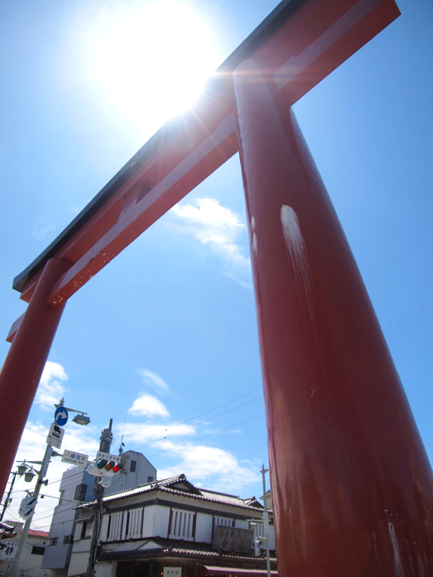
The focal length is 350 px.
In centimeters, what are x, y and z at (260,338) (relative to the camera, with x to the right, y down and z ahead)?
(17, 19, 133)

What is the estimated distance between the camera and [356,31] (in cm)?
272

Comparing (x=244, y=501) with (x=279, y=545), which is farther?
(x=244, y=501)

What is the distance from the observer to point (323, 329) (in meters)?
1.17

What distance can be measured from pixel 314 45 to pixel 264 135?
1492mm

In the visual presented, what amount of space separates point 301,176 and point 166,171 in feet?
9.78

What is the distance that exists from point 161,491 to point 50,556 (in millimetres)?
17071

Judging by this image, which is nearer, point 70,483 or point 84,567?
point 84,567

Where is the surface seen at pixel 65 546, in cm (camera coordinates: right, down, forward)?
(-1064, 1812, 2470)

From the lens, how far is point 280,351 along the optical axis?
120 centimetres

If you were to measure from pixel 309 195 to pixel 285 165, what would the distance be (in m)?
0.29

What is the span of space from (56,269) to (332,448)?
16.6ft

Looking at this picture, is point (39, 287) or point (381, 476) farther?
point (39, 287)

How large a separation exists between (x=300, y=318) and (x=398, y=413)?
1.32ft

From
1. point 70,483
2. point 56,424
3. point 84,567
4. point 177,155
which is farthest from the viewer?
point 70,483

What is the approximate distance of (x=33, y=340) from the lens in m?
4.32

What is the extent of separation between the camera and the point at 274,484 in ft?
3.35

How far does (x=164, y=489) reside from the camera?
16.0 meters

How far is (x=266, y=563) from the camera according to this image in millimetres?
16469

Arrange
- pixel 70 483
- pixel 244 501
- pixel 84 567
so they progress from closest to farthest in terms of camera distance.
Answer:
1. pixel 84 567
2. pixel 244 501
3. pixel 70 483

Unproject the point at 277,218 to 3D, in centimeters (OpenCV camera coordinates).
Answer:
(28, -32, 160)

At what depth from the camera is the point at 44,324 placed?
15.0 feet

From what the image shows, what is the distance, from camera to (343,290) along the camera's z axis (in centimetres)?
130
